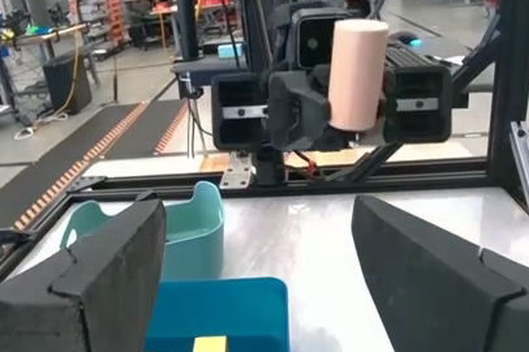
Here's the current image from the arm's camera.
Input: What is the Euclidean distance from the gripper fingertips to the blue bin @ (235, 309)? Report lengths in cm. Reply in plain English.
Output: The gap between the jaw tips and the blue bin @ (235, 309) is about 37.0cm.
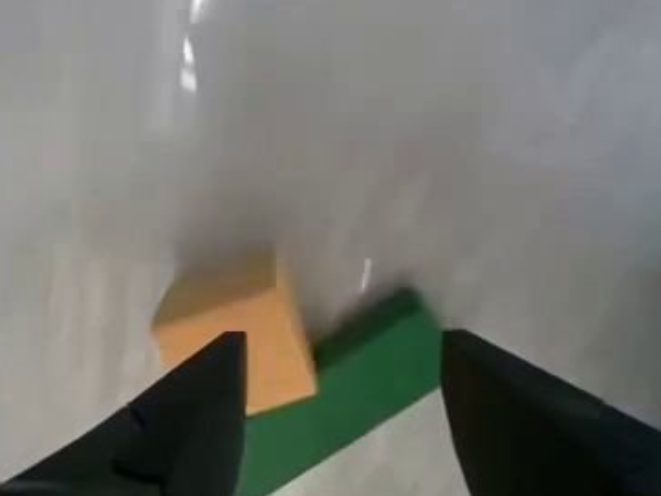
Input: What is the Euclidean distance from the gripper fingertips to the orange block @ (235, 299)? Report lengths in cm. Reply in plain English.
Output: The gap between the jaw tips and the orange block @ (235, 299) is about 3.5cm.
